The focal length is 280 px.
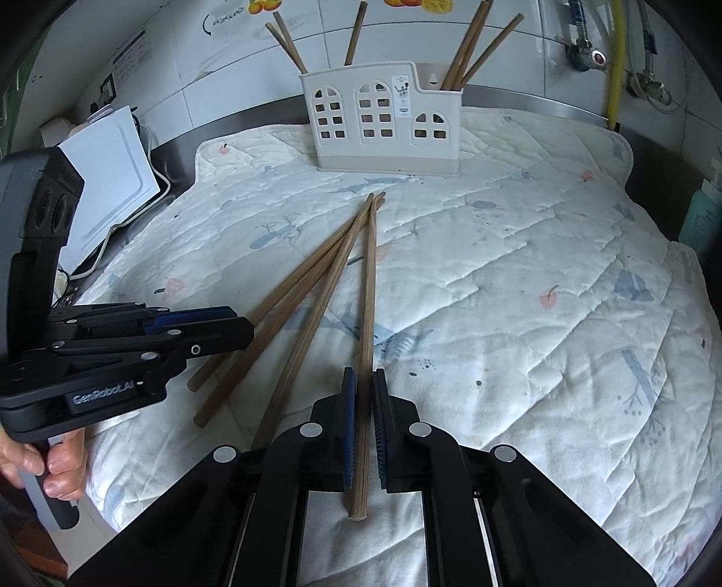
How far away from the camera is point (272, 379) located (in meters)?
0.14

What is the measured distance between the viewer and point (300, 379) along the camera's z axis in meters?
0.14

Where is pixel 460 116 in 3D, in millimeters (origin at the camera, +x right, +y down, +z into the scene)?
(111, -212, 241)

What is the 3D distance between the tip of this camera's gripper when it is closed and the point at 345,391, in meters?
0.03

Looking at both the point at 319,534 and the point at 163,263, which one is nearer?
the point at 319,534

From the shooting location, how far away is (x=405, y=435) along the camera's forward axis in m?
0.08

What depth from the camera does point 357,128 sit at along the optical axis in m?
0.28

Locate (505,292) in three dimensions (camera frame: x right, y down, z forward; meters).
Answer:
(0.090, -0.009, 0.156)

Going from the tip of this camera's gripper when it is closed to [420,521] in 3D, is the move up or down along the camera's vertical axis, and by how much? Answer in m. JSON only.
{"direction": "down", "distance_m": 0.047}

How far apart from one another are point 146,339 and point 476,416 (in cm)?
14.6

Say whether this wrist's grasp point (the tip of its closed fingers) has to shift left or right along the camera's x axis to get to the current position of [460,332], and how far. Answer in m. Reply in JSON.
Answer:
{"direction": "right", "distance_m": 0.052}

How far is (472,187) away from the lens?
0.873 ft

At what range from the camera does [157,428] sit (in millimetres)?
118

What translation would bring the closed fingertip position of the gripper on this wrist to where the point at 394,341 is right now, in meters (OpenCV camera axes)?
(0.016, -0.019, 0.014)

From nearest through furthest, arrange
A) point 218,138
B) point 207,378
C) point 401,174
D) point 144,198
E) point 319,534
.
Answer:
point 319,534 < point 207,378 < point 401,174 < point 218,138 < point 144,198

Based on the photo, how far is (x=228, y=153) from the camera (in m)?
0.42

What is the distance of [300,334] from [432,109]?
0.27 m

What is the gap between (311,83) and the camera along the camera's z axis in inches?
9.96

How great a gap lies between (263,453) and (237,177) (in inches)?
17.84

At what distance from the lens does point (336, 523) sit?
0.279 ft

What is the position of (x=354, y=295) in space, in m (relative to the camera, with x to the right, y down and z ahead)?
(-0.004, -0.007, 0.170)

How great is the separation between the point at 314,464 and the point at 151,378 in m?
0.07

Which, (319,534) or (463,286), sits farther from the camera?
(463,286)

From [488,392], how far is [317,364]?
86 mm

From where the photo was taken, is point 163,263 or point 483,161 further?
point 483,161

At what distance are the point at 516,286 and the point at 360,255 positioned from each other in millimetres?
110

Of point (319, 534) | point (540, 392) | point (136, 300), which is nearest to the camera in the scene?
point (319, 534)
